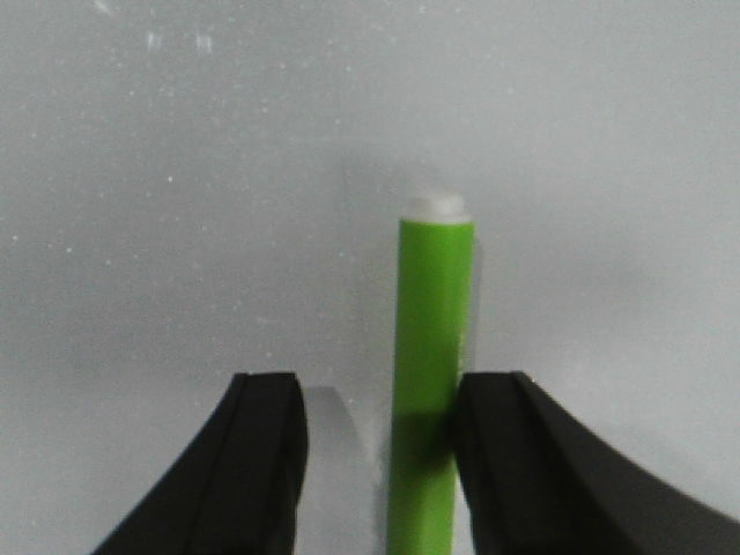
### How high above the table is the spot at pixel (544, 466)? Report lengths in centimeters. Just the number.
5.3

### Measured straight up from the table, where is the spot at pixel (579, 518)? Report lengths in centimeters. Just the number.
6.4

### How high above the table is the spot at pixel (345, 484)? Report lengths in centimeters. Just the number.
0.0

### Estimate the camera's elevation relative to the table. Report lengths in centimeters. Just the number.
13.2

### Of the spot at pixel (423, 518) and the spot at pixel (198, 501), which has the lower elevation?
spot at pixel (423, 518)

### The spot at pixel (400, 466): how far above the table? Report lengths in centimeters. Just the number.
1.9

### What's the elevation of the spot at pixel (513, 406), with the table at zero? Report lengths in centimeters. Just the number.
3.7

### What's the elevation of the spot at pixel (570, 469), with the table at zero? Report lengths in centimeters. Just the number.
5.9

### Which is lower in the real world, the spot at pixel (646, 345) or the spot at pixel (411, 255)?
spot at pixel (646, 345)

